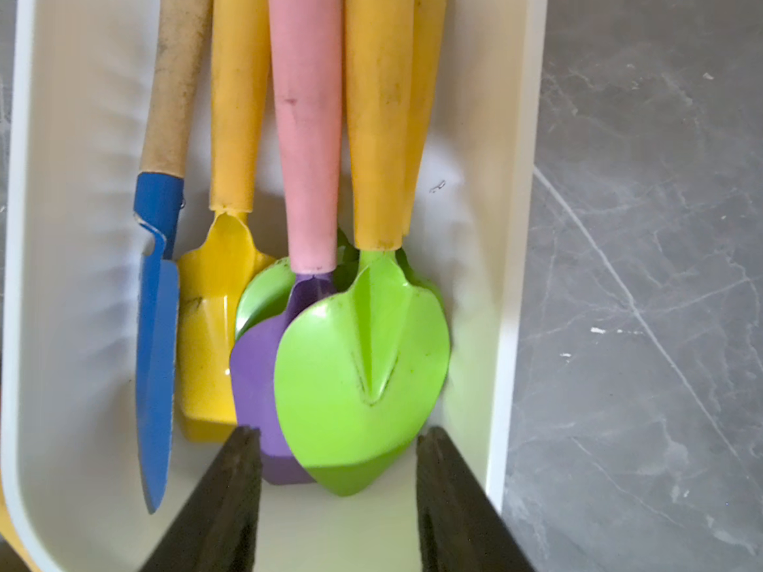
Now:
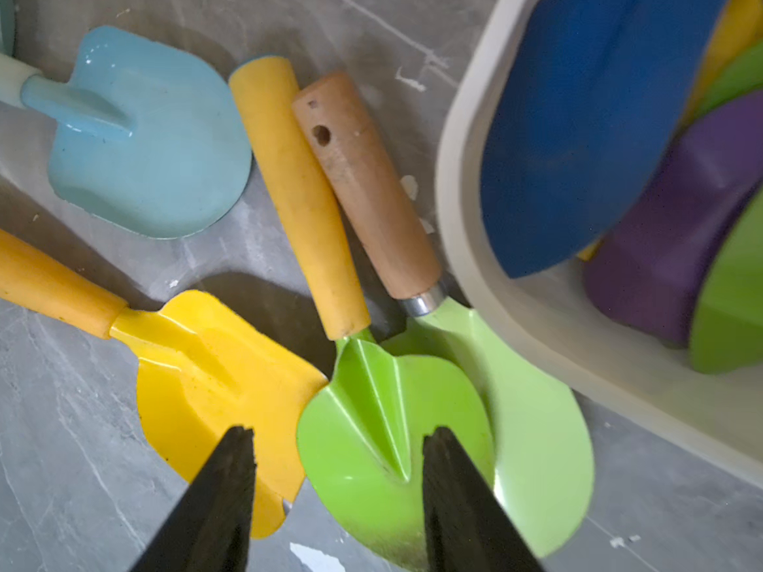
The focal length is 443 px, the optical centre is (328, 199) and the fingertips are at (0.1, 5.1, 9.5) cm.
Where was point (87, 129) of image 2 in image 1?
out of view
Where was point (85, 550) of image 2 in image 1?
out of view
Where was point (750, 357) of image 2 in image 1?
[369, 476]
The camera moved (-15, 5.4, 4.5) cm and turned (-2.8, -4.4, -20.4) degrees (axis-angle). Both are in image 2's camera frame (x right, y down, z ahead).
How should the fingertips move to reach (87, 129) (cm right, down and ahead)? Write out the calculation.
Match in image 1: out of view, so can't triangulate
Estimated depth ≈ 19.5 cm
Right of the camera ≈ -10.7 cm
Down from the camera ≈ -2.9 cm
From the fingertips = (right, down, depth) − fingertips = (-10.7, -2.9, 19.5) − (0.1, 5.1, 9.5) = (-10.8, -8.0, 10.0) cm
Would the fingertips close on that exact spot? no
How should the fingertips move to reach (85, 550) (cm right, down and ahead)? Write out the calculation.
Match in image 1: out of view, so can't triangulate
Estimated depth ≈ 21.4 cm
Right of the camera ≈ -11.8 cm
Down from the camera ≈ 15.9 cm
From the fingertips = (right, down, depth) − fingertips = (-11.8, 15.9, 21.4) − (0.1, 5.1, 9.5) = (-11.9, 10.8, 11.9) cm
Would the fingertips close on that exact spot? no
